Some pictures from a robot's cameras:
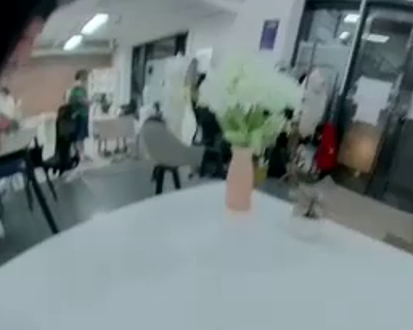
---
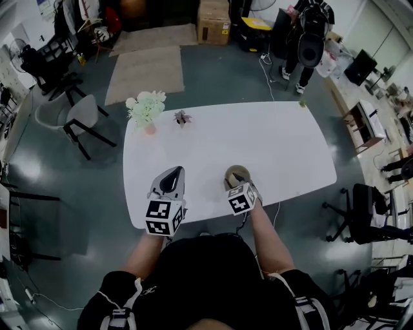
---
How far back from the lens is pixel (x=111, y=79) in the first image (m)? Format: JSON {"result_m": 7.69}
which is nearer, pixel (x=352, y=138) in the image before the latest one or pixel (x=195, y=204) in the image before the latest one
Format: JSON {"result": "pixel (x=195, y=204) in the image before the latest one"}
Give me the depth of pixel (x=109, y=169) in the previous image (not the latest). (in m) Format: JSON {"result_m": 4.13}
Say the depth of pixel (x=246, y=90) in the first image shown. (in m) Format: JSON {"result_m": 0.41}
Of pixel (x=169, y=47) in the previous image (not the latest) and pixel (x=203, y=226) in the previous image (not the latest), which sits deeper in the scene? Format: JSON {"result": "pixel (x=169, y=47) in the previous image (not the latest)"}
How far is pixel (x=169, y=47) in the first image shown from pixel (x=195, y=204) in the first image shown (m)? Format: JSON {"result_m": 6.71}
